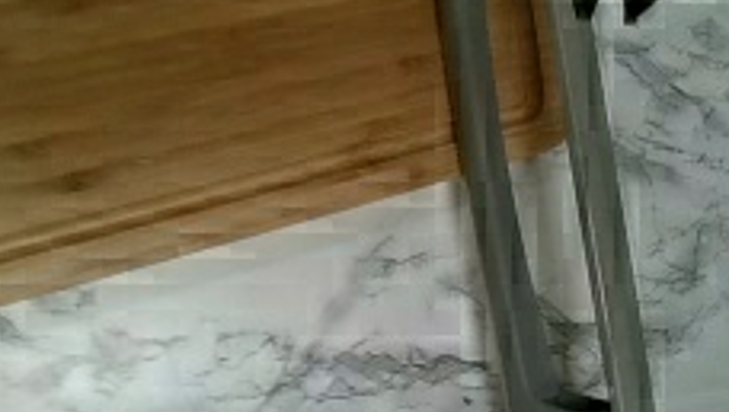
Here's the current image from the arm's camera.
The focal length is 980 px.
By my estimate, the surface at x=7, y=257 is 37 centimetres from the camera.
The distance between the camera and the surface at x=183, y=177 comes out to 38 centimetres.
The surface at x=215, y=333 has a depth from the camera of 40 centimetres.
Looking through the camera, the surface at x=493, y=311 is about 40 centimetres away.
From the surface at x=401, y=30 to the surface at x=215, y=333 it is 15 centimetres.
